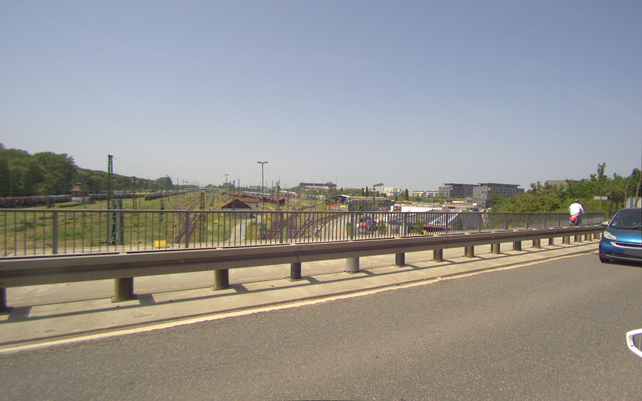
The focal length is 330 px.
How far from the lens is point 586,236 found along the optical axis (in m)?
14.4

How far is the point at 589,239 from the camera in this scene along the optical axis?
1360 centimetres

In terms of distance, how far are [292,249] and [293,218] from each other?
3.36m

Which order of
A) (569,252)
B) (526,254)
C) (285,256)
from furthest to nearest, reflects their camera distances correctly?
(569,252)
(526,254)
(285,256)

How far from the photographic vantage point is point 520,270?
7.63m

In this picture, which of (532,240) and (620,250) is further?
(532,240)

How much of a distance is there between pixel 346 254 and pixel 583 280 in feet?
16.0

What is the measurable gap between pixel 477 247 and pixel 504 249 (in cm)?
77

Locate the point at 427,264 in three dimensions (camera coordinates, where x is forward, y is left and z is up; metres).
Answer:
(7.51, -2.36, -1.35)

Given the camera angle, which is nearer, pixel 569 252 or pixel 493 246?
pixel 493 246

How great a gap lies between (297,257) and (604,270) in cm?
724

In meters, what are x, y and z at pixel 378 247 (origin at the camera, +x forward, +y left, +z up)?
(6.66, -1.11, -0.86)

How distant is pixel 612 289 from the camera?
595 centimetres

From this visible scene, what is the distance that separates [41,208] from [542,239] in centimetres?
1535

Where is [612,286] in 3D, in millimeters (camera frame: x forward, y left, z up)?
(6157, -5399, -1503)

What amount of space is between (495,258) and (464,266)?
163 centimetres

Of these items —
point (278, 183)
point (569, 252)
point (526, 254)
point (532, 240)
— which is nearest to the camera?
point (526, 254)

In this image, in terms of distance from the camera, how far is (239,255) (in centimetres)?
518

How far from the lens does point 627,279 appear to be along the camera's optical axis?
675 centimetres

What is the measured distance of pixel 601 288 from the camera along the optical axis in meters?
6.00

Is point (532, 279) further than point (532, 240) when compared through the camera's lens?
No

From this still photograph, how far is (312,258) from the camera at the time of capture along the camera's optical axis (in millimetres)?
5827

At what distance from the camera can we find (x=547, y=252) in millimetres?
10035
